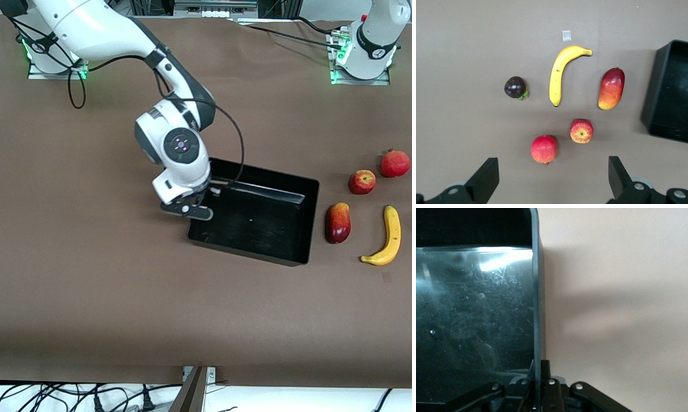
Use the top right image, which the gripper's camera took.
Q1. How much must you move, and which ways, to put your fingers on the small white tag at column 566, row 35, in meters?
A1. right 0.009, up 0.187, forward 0.391

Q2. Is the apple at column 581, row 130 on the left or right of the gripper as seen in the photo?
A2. right

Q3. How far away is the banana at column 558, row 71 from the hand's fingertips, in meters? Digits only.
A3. 0.369

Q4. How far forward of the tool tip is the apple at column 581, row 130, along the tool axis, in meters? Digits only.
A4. 0.337

